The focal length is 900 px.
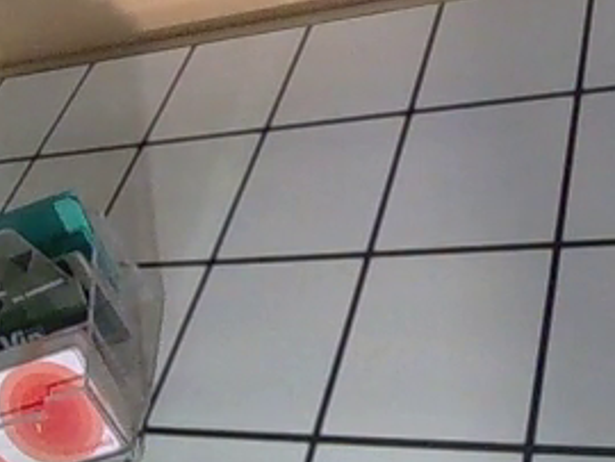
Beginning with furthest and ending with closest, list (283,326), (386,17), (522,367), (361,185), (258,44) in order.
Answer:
(258,44) → (386,17) → (361,185) → (283,326) → (522,367)

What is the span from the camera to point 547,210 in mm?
426

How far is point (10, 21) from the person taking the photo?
0.78 m

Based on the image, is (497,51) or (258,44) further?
(258,44)

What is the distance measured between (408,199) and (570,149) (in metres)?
0.09

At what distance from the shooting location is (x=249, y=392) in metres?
0.45

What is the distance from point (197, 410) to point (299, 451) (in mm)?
66

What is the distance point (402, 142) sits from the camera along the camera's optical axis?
0.50 metres

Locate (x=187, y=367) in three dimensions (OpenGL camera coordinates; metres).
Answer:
(-0.059, -0.069, -0.475)

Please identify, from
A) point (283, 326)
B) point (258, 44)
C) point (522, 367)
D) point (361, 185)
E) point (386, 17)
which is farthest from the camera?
point (258, 44)

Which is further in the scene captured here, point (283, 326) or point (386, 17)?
point (386, 17)

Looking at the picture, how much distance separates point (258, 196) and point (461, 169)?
126 mm

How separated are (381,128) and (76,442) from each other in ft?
0.75

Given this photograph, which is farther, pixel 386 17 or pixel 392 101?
pixel 386 17

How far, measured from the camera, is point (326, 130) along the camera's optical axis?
540 mm

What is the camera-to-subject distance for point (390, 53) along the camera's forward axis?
56.0cm

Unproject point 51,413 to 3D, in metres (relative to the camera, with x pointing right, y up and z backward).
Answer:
(-0.118, -0.085, -0.448)

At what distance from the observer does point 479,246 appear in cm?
43.2

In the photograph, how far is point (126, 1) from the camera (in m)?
0.71

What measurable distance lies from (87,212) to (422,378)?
19.6cm

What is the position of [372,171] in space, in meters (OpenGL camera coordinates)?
(0.037, 0.033, -0.501)

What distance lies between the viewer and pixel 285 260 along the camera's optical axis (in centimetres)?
49.0

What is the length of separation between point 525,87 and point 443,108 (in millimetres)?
49
